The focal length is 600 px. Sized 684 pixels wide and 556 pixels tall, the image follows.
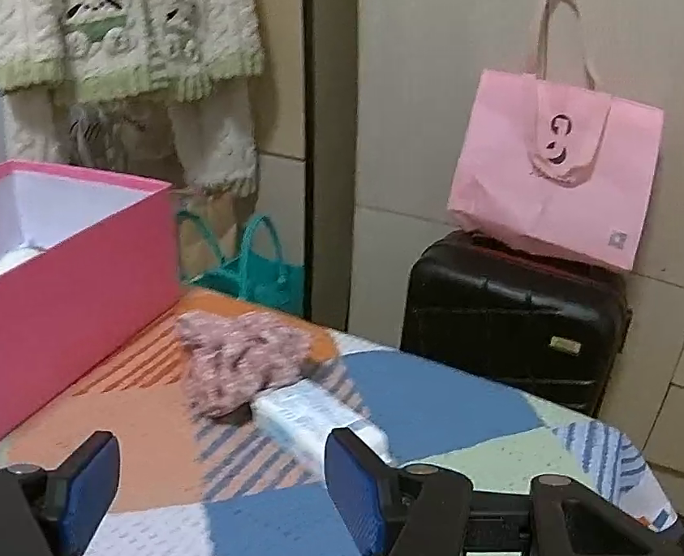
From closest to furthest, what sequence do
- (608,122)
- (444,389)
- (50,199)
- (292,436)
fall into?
1. (292,436)
2. (444,389)
3. (50,199)
4. (608,122)

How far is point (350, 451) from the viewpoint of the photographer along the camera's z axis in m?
0.123

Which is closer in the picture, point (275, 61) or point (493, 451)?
point (493, 451)

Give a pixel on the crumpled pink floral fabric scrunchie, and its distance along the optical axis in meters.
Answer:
(241, 356), 0.380 meters

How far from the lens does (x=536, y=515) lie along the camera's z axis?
83mm

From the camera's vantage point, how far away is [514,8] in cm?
91.7

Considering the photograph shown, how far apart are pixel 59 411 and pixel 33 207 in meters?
0.260

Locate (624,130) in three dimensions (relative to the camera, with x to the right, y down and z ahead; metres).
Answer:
(0.438, -0.223, 0.833)

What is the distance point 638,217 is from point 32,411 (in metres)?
0.818

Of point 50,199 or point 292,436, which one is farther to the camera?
point 50,199

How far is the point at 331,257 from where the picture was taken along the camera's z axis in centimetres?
125.6

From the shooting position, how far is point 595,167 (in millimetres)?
854

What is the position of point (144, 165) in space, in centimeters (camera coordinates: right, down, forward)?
(-51.9, -30.4, 153.5)

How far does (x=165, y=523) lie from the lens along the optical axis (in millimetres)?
298

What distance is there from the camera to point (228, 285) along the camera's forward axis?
120.9 cm

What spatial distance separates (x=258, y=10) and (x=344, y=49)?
0.693ft

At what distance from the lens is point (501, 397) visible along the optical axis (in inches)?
16.85

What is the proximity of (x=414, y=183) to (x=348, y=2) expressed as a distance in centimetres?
46.8
